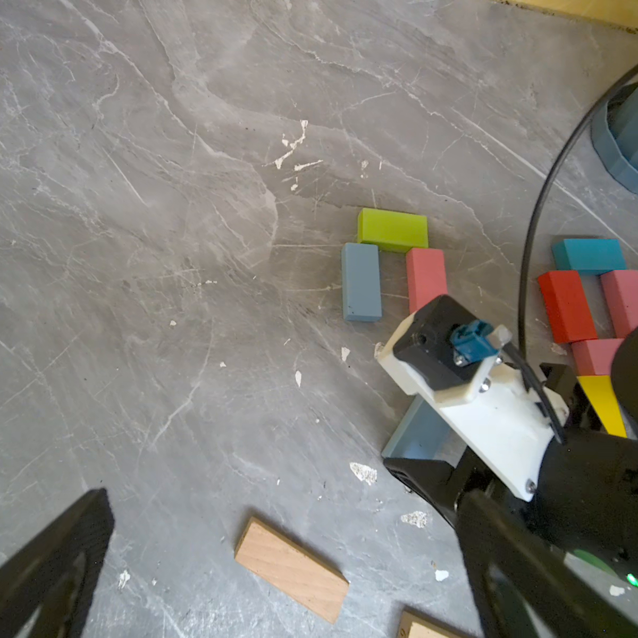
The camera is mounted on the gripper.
Checking alignment with the pink block at (x=427, y=275): does the arm go left or right? right
how much do we shift the wrist sideways to center the fingers on the tan block at (x=291, y=569)
Say it as you would aloud. right by nine millimetres
Tell me the horizontal and vertical moves to align the end effector with the green block at (x=394, y=229). Say it as you would aloud. right by one hundred three millimetres; up by five millimetres
How far forward along the approach axis does the green block at (x=394, y=229) sit relative to the gripper's fingertips? Say it as you would aloud. two hundred forty-seven millimetres
How far must I push the gripper forward so the fingertips line up with the tan block at (x=291, y=569)? Say it as you would aloud. seventy-four millimetres
What is the vertical displacement of the tan block at (x=291, y=569) from the gripper axis in the end effector's frame? Say it as you would aloud. down by one hundred sixty millimetres
How far is the pink block at (x=427, y=275) from me, looking through this camera? Say it as you would aloud. three hundred five millimetres
